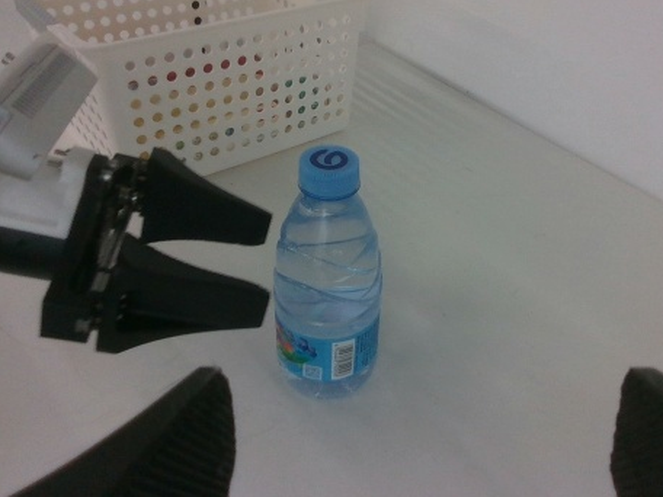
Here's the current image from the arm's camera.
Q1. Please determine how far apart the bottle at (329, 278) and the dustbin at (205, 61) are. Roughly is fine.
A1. They're about 26 cm apart.

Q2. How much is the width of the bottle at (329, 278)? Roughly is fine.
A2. I'd say 6 cm.

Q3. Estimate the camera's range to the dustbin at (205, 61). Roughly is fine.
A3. 52 cm from the camera.

